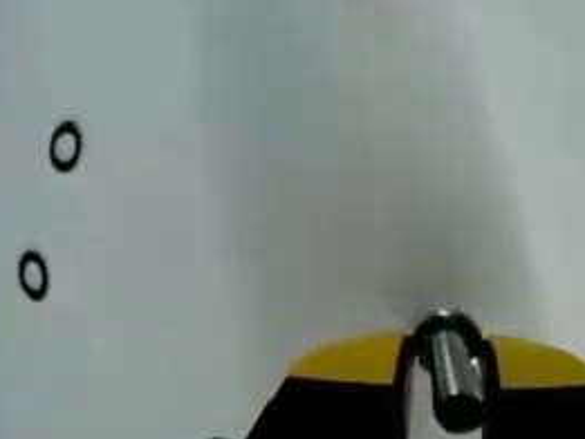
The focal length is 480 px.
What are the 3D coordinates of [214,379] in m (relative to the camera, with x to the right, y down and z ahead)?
(-0.028, 0.053, 0.150)

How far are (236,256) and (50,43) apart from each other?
4.81 inches

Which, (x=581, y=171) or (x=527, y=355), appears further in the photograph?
(x=581, y=171)

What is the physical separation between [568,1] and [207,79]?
0.12 metres

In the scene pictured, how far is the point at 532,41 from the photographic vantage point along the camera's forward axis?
0.412 feet

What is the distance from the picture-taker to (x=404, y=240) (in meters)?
0.14

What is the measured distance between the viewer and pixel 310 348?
142mm

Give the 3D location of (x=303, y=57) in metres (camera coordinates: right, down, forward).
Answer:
(0.002, -0.051, 0.145)

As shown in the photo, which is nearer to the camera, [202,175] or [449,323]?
[449,323]

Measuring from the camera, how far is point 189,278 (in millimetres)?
153

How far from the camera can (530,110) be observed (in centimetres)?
12.6

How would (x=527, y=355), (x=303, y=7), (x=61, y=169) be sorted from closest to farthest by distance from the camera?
1. (x=527, y=355)
2. (x=303, y=7)
3. (x=61, y=169)

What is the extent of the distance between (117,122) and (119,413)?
4.13 inches

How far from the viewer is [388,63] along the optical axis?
0.14 meters

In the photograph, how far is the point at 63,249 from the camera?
0.551ft

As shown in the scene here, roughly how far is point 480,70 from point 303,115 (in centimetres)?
5.6

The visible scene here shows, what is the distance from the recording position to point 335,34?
0.14 metres
